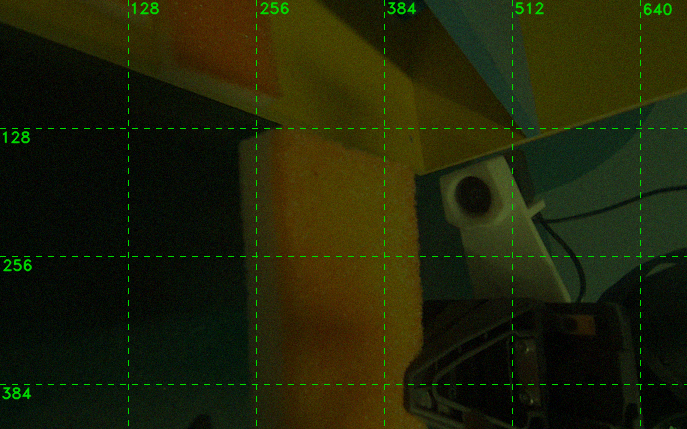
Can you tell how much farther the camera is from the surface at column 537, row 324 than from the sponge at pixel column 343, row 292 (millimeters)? 48 mm
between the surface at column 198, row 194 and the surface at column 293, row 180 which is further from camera The surface at column 198, row 194
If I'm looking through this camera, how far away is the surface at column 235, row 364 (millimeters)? 192 mm
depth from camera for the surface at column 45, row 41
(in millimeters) 149 mm
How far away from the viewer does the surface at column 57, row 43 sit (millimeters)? 152 mm
